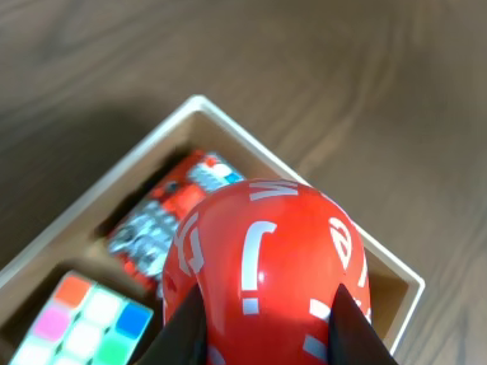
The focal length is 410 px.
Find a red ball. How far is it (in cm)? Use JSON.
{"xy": [266, 247], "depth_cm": 8.0}
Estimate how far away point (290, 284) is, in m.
0.076
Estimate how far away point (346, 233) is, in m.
0.092
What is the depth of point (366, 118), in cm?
42.4
